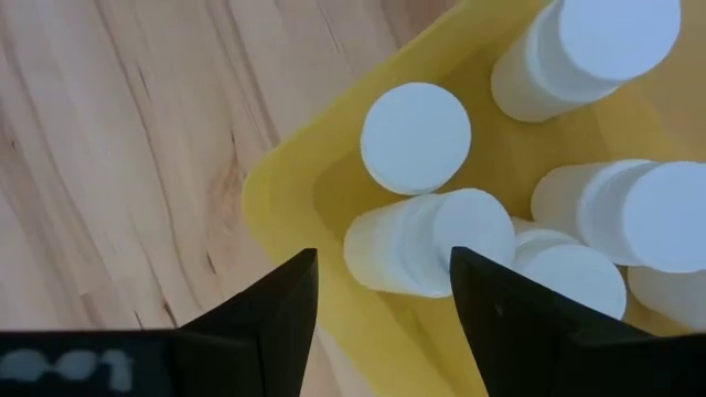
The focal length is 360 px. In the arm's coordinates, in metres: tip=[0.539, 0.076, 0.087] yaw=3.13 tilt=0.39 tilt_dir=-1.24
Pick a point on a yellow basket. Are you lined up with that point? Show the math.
Yellow basket: at (312, 189)
Where the gripper would land: (391, 255)
Offset right in the picture ≈ -0.045 m
Offset up in the picture ≈ 0.027 m
Picture right, in the arm's axes = (cos(yaw), sin(yaw)) = (cos(3.13), sin(3.13)) = (-1.000, 0.012)
Picture up, in the arm's axes = (-sin(yaw), cos(yaw)) = (-0.012, -1.000)
Move = offset right × picture right + offset up × picture up = -0.045 × (-1.000, 0.012) + 0.027 × (-0.012, -1.000) = (0.045, -0.028) m
New position = tip + move = (0.539, 0.076) + (0.045, -0.028) = (0.584, 0.048) m
Distance to move = √(0.045² + (-0.028)²) = 0.053 m
Lined up (within 0.02 m)? 0.053 ≥ 0.02, so no
